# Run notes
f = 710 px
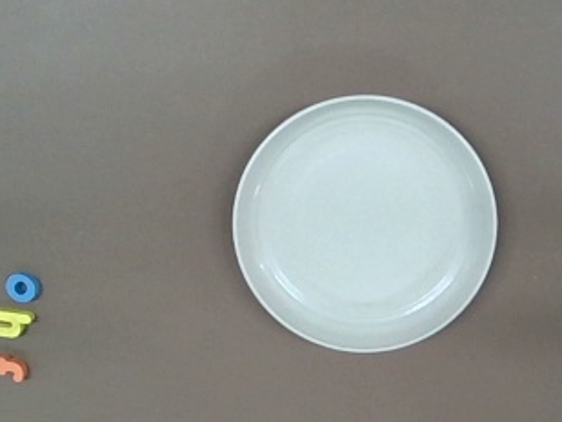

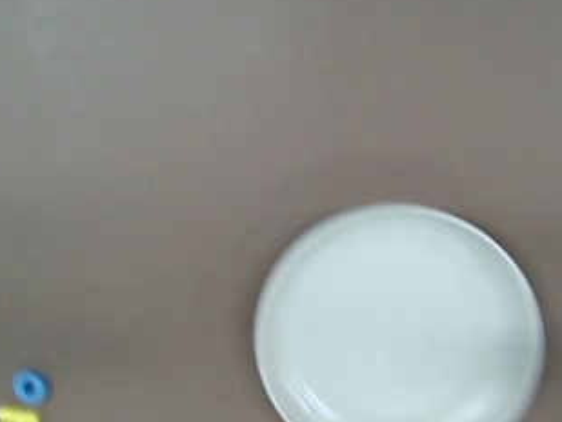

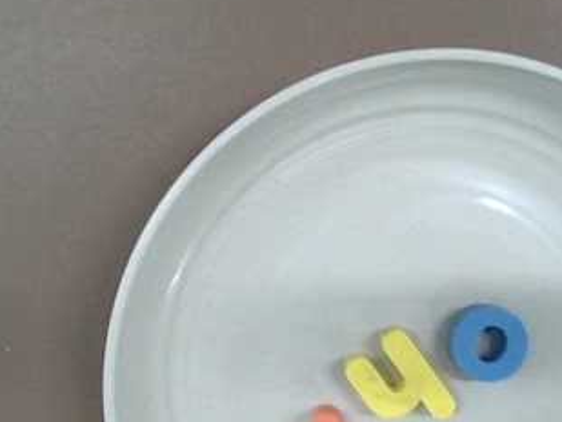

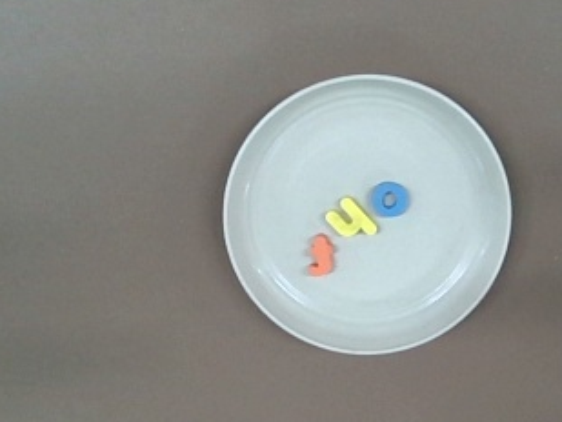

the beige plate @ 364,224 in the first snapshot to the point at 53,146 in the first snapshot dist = 25.1 centimetres
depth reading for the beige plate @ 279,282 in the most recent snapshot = 51.9 centimetres
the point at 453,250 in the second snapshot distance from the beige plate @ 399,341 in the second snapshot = 7.8 centimetres
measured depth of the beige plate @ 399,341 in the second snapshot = 50.1 centimetres
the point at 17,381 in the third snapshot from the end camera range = 55.7 centimetres
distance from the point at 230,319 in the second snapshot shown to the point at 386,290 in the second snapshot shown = 11.9 centimetres
